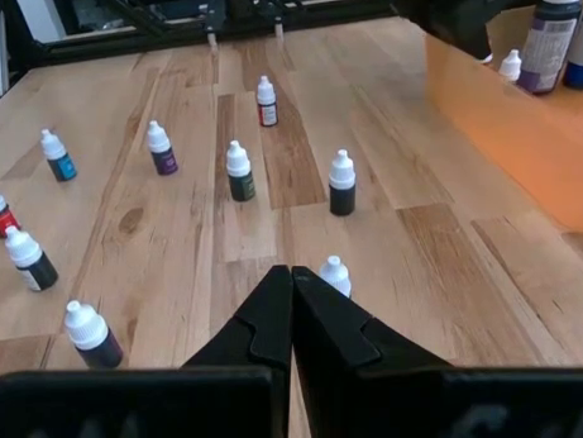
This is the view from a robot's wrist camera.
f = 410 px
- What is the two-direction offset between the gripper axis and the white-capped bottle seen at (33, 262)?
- left 15cm, then down 7cm
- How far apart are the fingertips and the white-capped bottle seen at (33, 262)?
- 21cm
